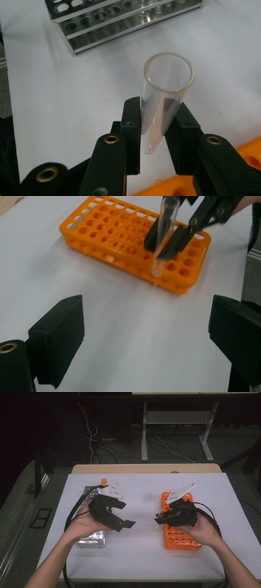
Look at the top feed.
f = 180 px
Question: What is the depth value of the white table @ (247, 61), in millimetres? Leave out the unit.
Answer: 254

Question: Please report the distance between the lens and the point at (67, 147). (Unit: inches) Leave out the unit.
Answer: 8.9

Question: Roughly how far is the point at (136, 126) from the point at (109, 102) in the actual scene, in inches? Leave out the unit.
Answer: 7.0

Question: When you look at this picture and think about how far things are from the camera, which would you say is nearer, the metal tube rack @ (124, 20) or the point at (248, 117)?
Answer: point at (248, 117)

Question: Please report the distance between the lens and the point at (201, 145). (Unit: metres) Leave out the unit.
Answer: 0.067

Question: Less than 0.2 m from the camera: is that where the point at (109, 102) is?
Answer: No

